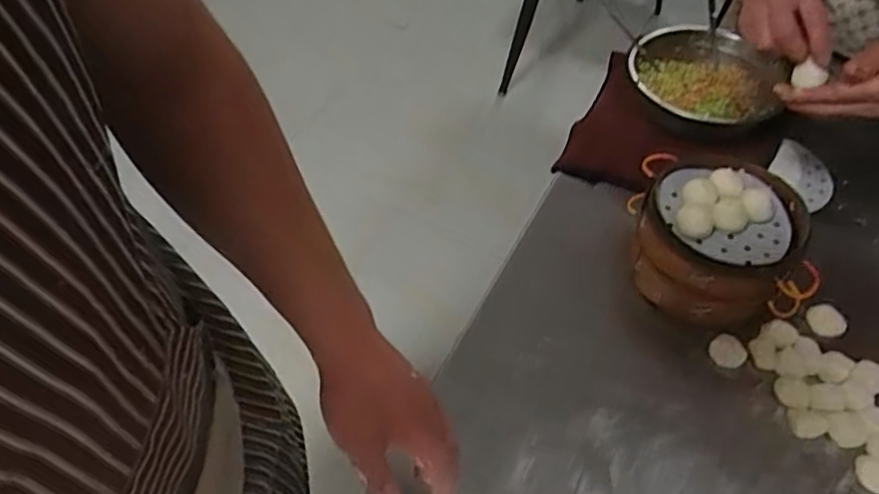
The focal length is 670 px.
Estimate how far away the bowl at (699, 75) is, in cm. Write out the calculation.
Opposite edges: (628, 53), (788, 79)
Physical size ≈ 22.5 cm
Size in pixels = sqrt((788 - 628)^2 + (79 - 53)^2) = 162 px
Distance = focal length * physical size / size in pixels = 670 * 22.5 / 162 = 93.1 cm
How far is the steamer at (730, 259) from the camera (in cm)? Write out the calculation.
Opposite edges: (632, 241), (808, 239)
Physical size ≈ 19.9 cm
Size in pixels = sqrt((808 - 632)^2 + (241 - 239)^2) = 176 px
Distance = focal length * physical size / size in pixels = 670 * 19.9 / 176 = 75.8 cm
